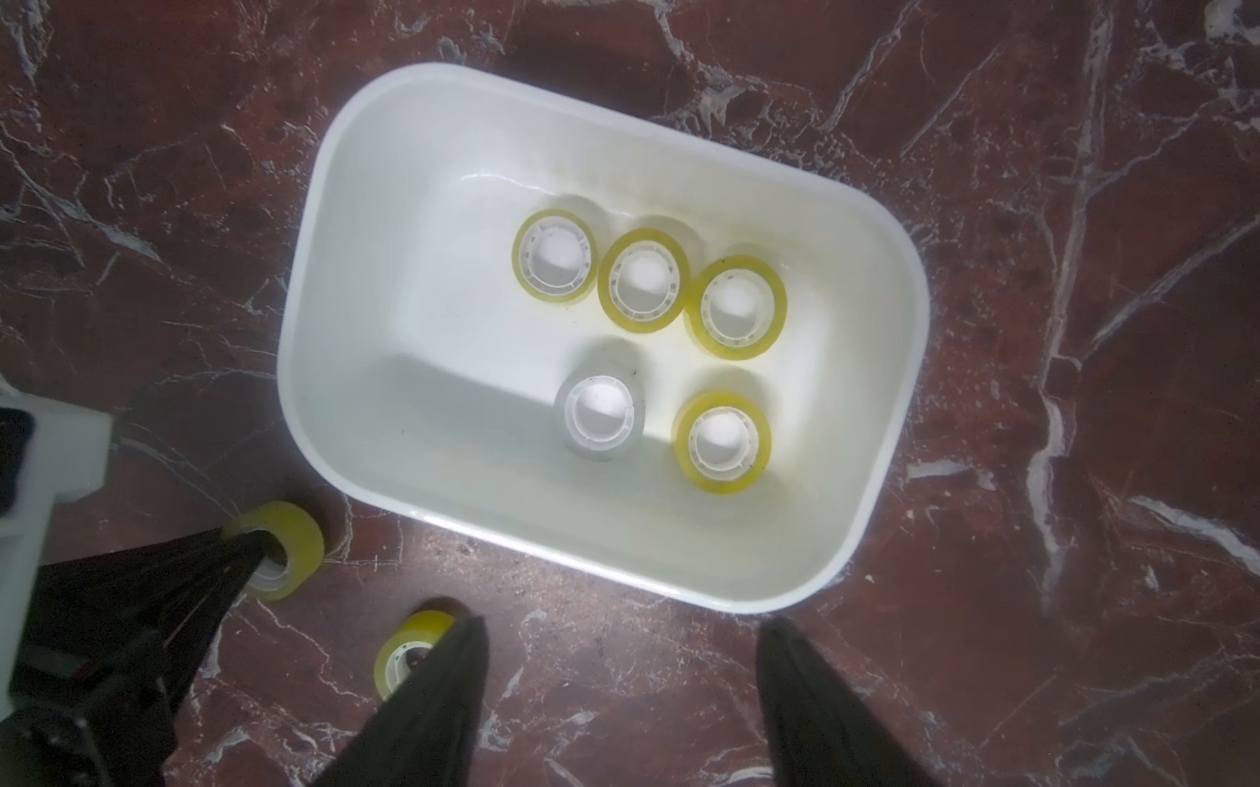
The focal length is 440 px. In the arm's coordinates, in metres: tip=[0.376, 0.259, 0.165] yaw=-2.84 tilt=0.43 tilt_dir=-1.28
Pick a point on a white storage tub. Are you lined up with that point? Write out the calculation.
White storage tub: pixel (426, 362)
Going straight down, the gripper lands at: (620, 478)
Error right in the image ≈ -0.105 m
Error up in the image ≈ 0.058 m
Image right, in the arm's axes = (cos(yaw), sin(yaw)) = (cos(-2.84), sin(-2.84)) = (-0.955, -0.297)
Image up, in the arm's axes = (-sin(yaw), cos(yaw)) = (0.297, -0.955)
Move = error right × image right + error up × image up = -0.105 × (-0.955, -0.297) + 0.058 × (0.297, -0.955) = (0.118, -0.024) m
Target = tip + move = (0.376, 0.259) + (0.118, -0.024) = (0.494, 0.235) m
Length of the move = √(0.118² + (-0.024)²) = 0.120 m
Lined up (within 0.02 m)? 0.120 ≥ 0.02, so no
